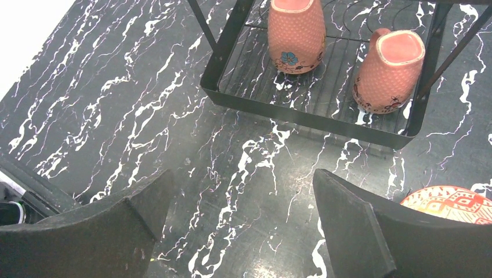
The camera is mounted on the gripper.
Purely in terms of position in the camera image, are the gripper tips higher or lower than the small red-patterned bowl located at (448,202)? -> In the camera image, the gripper tips appear higher than the small red-patterned bowl located at (448,202).
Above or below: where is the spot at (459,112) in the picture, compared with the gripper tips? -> The spot at (459,112) appears above the gripper tips in the picture.
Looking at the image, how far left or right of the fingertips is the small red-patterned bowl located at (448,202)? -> 8.8 inches right, roughly.
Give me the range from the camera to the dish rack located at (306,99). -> Depth: 15.1 inches.
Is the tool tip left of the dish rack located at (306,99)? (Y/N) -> Y
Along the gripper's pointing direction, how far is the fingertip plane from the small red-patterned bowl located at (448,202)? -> About 1.4 inches.
